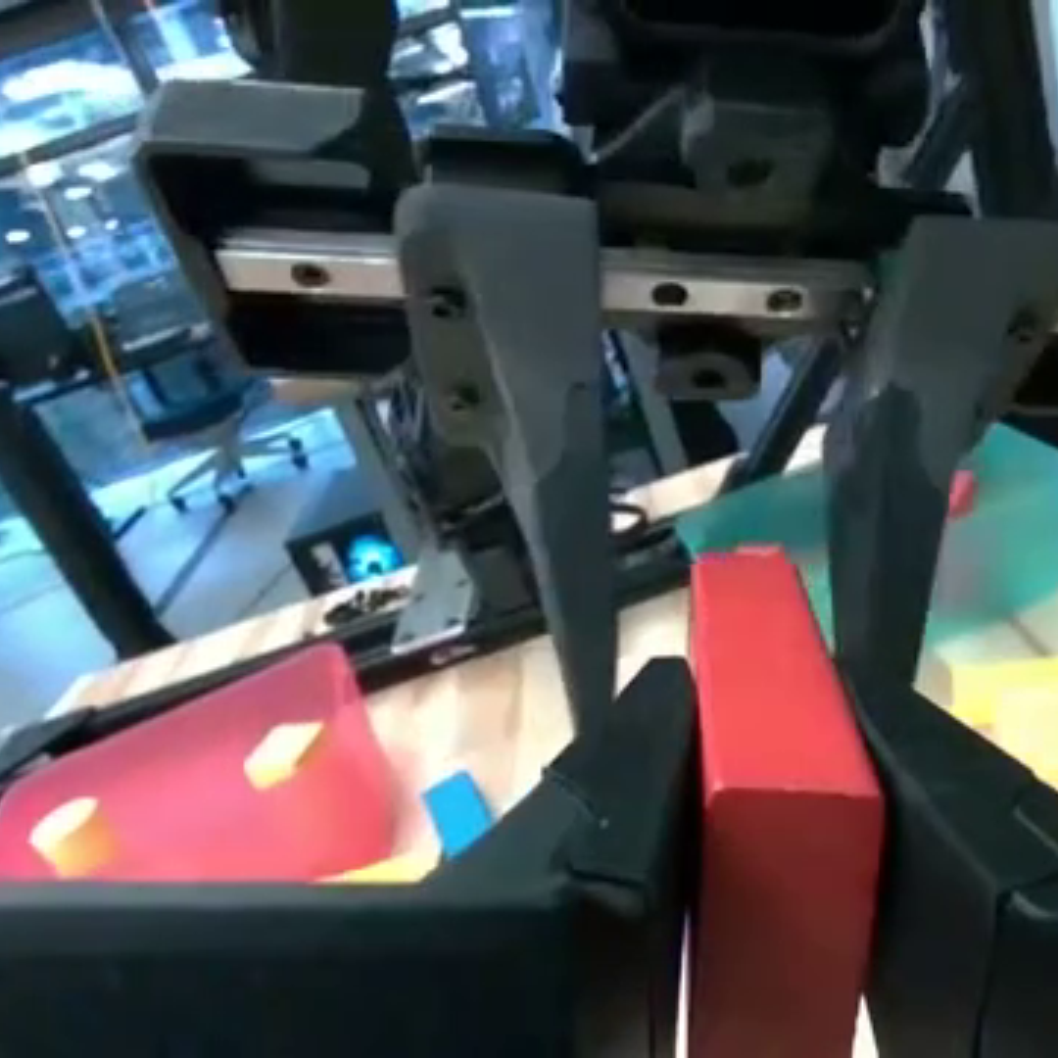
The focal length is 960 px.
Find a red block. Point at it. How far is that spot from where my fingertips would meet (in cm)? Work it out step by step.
Where the fingertips would meet: at (764, 704), depth ≈ 11.0 cm
Red block: at (789, 777), depth ≈ 7.7 cm
Ahead = object depth − fingertip depth = 7.7 − 11.0 = -3.3 cm
Right of the fingertips ≈ -0.1 cm
Down from the fingertips ≈ 0.0 cm
Distance = √(ahead² + right² + down²) = √((-3.3)² + (-0.1)² + 0.0²) = 3.3 cm
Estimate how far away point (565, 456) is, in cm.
13.6
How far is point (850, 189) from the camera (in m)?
0.161
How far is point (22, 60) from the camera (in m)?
3.581
